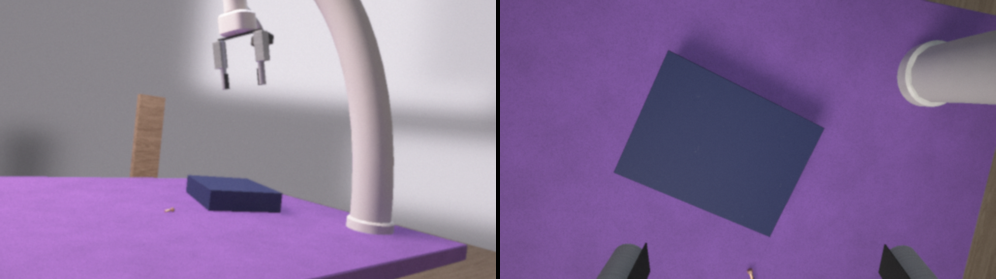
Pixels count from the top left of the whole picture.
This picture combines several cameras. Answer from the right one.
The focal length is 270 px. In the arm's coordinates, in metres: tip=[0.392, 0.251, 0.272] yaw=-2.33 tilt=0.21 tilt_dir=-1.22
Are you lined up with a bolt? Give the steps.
Bolt: at (750, 272)
Going straight down, the gripper lands at: (735, 158)
Error right in the image ≈ 0.026 m
Error up in the image ≈ -0.180 m
Image right, in the arm's axes = (cos(yaw), sin(yaw)) = (cos(-2.33), sin(-2.33)) = (-0.688, -0.725)
Image up, in the arm's axes = (-sin(yaw), cos(yaw)) = (0.725, -0.688)
Move = error right * image right + error up * image up = 0.026 * (-0.688, -0.725) + (-0.180) * (0.725, -0.688) = (-0.148, 0.105) m
Target = tip + move = (0.392, 0.251) + (-0.148, 0.105) = (0.244, 0.356) m
Length of the move = sqrt((-0.148)^2 + 0.105^2) = 0.181 m
Lined up (within 0.02 m)? 0.181 >= 0.02, so no
